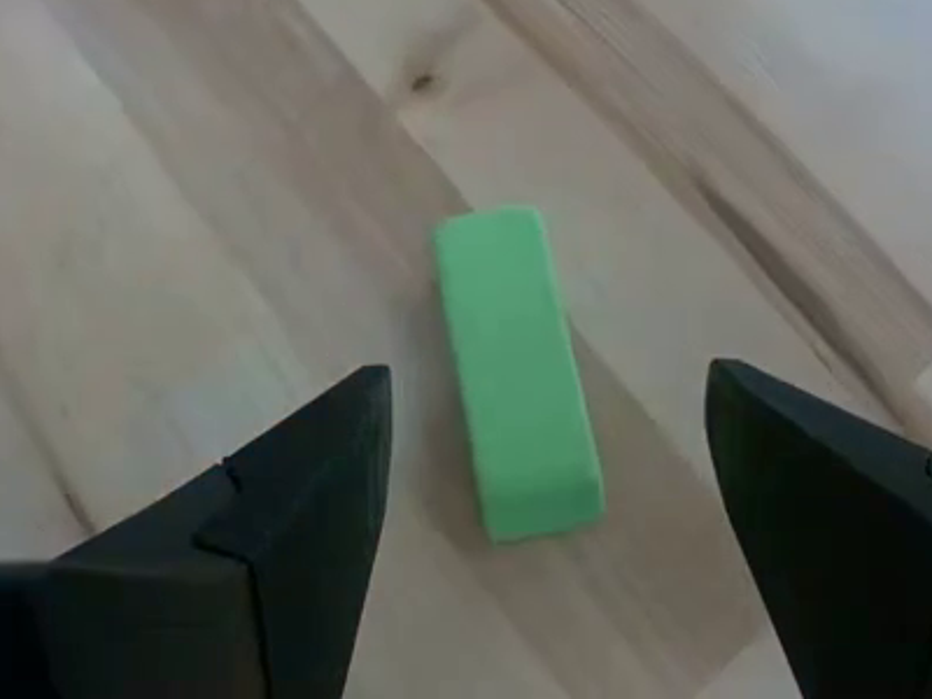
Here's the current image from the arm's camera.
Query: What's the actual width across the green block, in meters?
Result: 0.022
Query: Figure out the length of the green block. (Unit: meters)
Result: 0.060
